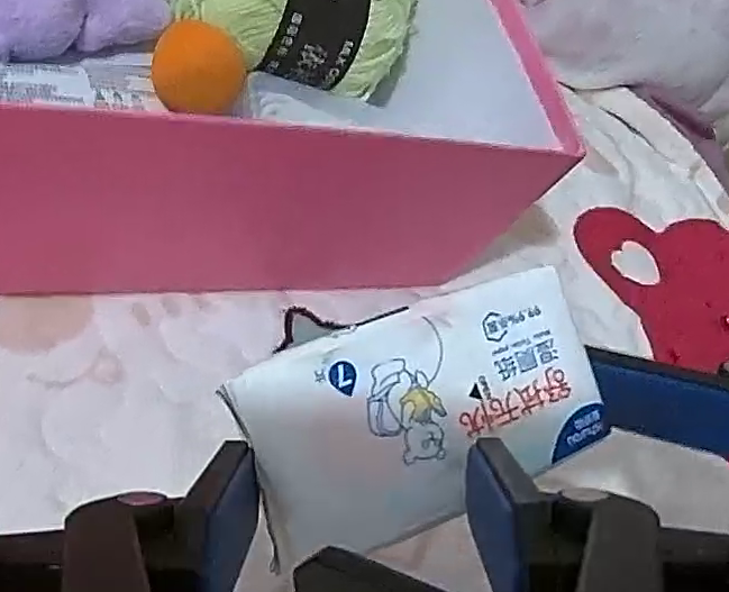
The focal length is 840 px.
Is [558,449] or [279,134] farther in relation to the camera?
[279,134]

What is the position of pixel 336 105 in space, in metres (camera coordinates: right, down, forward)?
(-0.013, -0.090, 0.391)

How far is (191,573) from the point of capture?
99 mm

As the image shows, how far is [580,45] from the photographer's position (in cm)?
52.6

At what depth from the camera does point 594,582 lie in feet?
0.27

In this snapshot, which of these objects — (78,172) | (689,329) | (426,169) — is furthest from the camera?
(689,329)

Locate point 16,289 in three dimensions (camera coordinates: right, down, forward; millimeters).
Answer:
(-128, -2, 291)

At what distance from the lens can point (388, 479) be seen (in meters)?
0.16

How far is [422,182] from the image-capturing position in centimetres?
30.6

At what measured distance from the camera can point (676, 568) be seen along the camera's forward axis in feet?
0.30

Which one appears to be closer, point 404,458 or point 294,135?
point 404,458

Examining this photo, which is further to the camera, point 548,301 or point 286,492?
point 548,301

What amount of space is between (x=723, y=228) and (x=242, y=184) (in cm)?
39.9

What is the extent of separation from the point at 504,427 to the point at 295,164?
0.14 m

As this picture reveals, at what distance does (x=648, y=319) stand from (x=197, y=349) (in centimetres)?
26.3

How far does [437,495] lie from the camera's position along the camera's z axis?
160mm

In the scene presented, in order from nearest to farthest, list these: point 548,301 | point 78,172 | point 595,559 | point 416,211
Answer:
1. point 595,559
2. point 548,301
3. point 78,172
4. point 416,211

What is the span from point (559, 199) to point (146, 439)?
11.47 inches

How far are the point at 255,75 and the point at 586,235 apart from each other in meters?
0.22

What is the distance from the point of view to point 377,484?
0.16 metres

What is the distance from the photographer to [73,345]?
0.983ft

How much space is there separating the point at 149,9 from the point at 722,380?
297 mm

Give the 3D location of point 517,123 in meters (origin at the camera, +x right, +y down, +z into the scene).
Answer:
(0.067, -0.076, 0.360)
